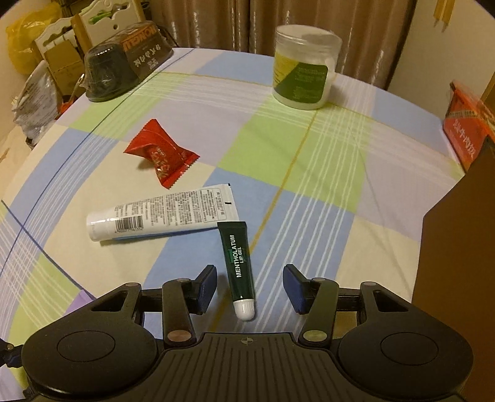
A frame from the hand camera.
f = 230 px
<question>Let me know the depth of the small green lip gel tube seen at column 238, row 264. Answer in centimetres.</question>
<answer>The small green lip gel tube seen at column 238, row 264 sits about 17.4 cm away.</answer>
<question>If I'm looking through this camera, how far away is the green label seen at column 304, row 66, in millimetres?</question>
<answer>Estimated at 220 mm.</answer>
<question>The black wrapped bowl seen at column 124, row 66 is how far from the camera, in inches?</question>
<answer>The camera is 11.1 in from the black wrapped bowl seen at column 124, row 66.</answer>
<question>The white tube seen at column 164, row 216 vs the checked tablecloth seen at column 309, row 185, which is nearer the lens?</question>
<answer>The white tube, it seems.</answer>
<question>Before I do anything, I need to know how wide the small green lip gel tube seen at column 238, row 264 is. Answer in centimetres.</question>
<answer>Around 1.9 cm, I'd say.</answer>
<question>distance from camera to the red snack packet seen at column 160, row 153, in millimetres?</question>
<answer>Roughly 210 mm.</answer>
